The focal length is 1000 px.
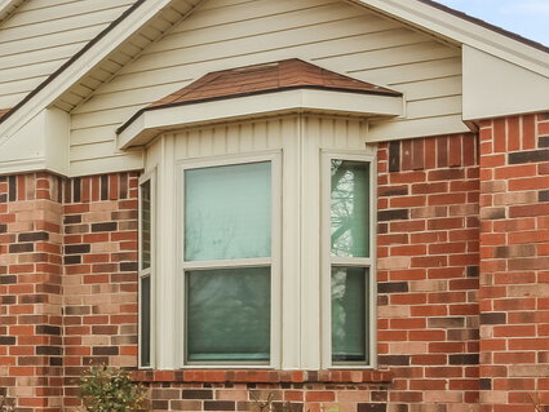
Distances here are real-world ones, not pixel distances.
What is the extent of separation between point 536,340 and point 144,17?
13.6 ft

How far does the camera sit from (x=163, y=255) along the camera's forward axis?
8.17m

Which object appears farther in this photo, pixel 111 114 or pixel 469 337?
pixel 111 114

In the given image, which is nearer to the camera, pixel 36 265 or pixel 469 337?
pixel 469 337

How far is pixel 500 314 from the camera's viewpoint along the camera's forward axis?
278 inches

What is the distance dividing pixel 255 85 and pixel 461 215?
6.25ft

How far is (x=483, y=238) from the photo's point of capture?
23.5 feet

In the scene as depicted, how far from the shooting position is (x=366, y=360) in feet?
25.2

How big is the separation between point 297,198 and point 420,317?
4.19ft

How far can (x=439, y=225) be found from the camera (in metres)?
7.54

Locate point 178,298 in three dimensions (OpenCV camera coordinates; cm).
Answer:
(-77, 75, 808)

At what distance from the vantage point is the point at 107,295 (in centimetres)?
871

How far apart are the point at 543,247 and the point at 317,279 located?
168cm

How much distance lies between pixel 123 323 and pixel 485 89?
3650 mm

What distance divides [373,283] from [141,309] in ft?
6.99

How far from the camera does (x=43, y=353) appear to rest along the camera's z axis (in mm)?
8643

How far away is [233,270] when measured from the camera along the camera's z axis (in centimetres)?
795

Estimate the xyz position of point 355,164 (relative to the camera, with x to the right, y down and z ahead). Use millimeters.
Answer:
(635, -324, 7828)

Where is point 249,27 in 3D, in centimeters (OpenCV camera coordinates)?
(-21, -152, 849)

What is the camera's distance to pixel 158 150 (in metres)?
8.34
